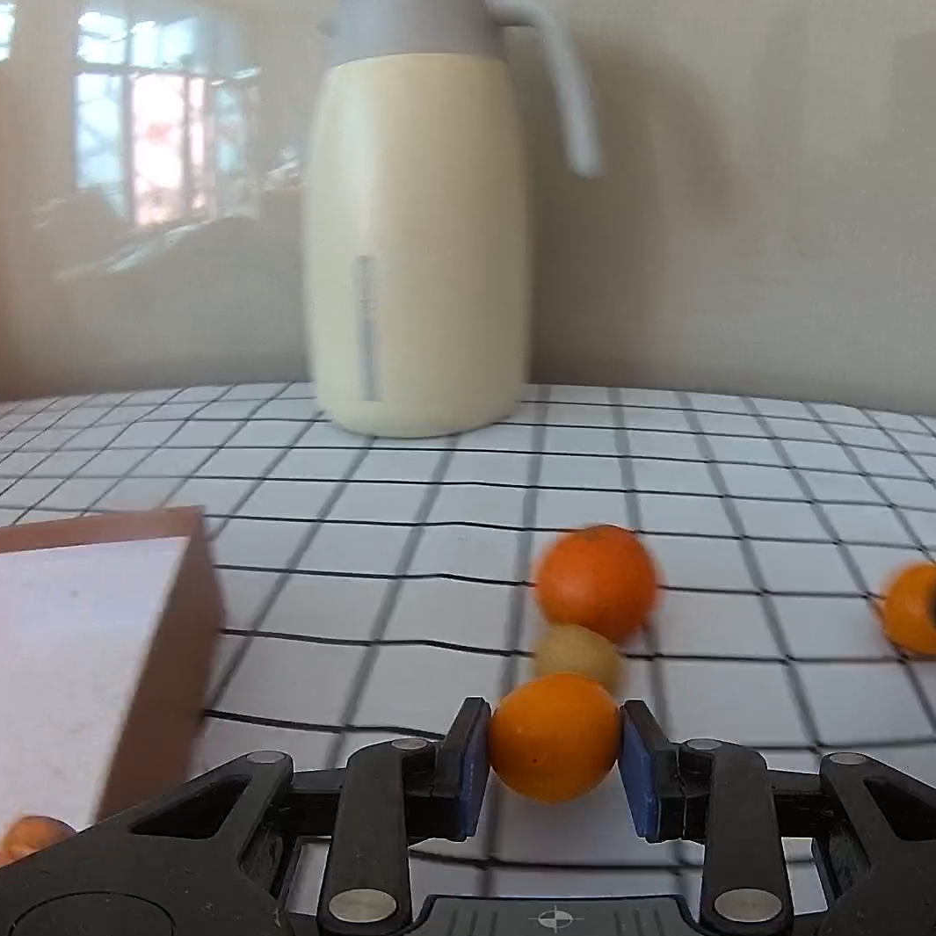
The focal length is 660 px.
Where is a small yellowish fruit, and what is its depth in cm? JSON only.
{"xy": [580, 654], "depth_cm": 18.1}
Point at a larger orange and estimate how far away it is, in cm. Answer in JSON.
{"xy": [597, 580], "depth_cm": 20.2}
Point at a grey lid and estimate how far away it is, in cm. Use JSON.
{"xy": [419, 21], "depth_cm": 24.4}
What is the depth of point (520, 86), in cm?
36.0
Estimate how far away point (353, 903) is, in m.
0.061
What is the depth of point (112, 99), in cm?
34.5
